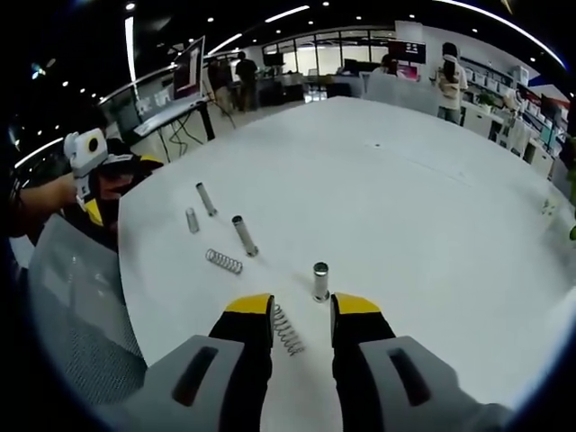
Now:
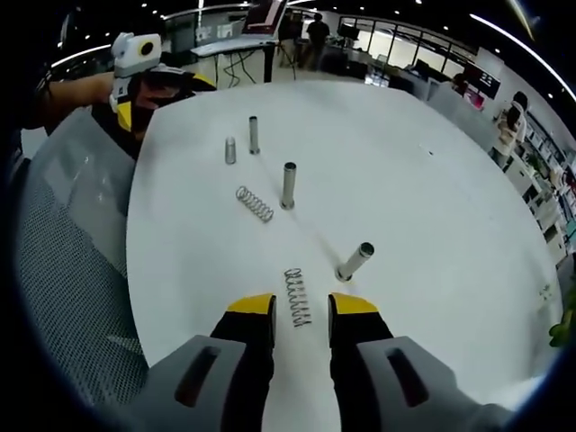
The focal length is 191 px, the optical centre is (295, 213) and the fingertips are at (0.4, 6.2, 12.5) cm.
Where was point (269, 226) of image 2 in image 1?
[242, 276]
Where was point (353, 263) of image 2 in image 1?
[320, 284]
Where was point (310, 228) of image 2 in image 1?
[279, 265]
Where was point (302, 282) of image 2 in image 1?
[284, 315]
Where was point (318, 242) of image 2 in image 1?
[290, 276]
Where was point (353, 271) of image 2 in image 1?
[326, 289]
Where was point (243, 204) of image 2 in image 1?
[215, 264]
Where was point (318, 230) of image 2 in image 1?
[287, 265]
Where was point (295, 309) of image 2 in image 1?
[285, 341]
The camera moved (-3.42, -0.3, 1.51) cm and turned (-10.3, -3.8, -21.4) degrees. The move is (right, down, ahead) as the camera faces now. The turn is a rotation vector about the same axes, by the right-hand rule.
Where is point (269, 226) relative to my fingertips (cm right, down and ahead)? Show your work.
Same point in image 1: (242, 276)
Lens distortion: too large to triangulate
Depth ≈ 19.7 cm
Right of the camera = (x − centre x) × depth ÷ focal length = (269 − 295) × 19.7 ÷ 191 = -2.7 cm
Down from the camera = (y − centre y) × depth ÷ focal length = (226 − 213) × 19.7 ÷ 191 = 1.3 cm
From the fingertips = (right, down, depth) − fingertips = (-2.7, 1.3, 19.7) − (0.4, 6.2, 12.5) = (-3.1, -4.9, 7.2) cm
If I closed now, would that point be between the fingertips? no
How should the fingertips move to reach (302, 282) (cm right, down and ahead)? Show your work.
Same point in image 1: (284, 315)
Lens distortion: too large to triangulate
Depth ≈ 16.4 cm
Right of the camera ≈ 0.6 cm
Down from the camera ≈ 6.2 cm
From the fingertips = (right, down, depth) − fingertips = (0.6, 6.2, 16.4) − (0.4, 6.2, 12.5) = (0.2, 0.0, 3.9) cm
If I closed now, would that point be between the fingertips? no
